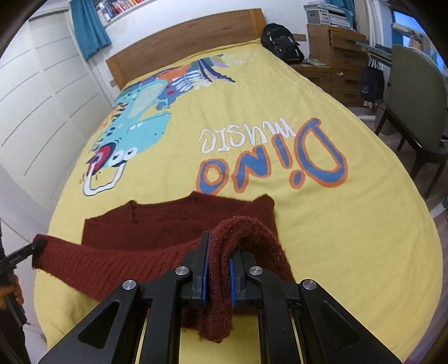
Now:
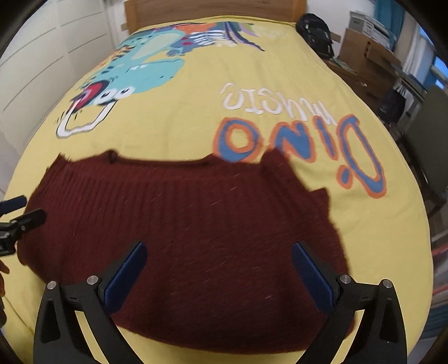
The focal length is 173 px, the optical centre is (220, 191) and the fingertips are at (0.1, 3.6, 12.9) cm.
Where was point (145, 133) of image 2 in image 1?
[152, 184]
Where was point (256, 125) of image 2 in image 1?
[225, 160]
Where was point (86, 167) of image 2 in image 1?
[117, 215]
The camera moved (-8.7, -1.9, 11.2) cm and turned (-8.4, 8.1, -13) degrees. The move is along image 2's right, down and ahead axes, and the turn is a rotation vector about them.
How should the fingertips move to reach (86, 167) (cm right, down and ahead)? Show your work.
In image 1: (117, 215)
Lens distortion: too large to triangulate
Depth ≈ 22.5 cm
Right of the camera ≈ -22.5 cm
Down from the camera ≈ -4.0 cm
Offset = (right, down, depth) - fingertips = (-22.5, -4.0, 22.5) - (0.1, 3.6, 12.9) = (-22.6, -7.6, 9.6) cm
Between the fingers? no
